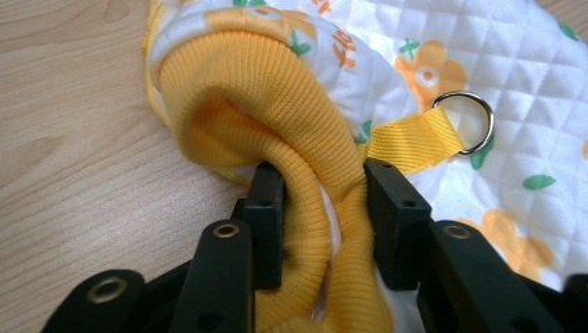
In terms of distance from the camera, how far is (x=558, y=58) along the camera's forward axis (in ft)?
0.33

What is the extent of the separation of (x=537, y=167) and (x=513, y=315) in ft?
0.24

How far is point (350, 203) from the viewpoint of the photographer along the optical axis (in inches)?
3.54

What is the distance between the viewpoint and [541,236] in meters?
0.09

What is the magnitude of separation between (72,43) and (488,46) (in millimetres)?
168

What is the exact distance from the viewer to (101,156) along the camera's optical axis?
11.2cm

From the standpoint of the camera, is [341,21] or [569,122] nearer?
[569,122]

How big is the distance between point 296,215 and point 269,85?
0.04 metres

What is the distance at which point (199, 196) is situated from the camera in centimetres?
10.9

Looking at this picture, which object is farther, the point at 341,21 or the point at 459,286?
the point at 341,21

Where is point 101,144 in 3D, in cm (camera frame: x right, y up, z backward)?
(-7.3, 0.8, -11.4)

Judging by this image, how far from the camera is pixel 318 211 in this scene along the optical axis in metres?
0.09

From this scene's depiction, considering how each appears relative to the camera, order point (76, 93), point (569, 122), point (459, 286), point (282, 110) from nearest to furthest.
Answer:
point (459, 286) < point (282, 110) < point (569, 122) < point (76, 93)

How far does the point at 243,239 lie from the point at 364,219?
3.9 centimetres

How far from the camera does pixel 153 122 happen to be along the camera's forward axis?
11.8 centimetres

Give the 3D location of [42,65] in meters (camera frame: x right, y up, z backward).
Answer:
(-0.106, 0.042, -0.125)

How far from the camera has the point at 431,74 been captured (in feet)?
0.38
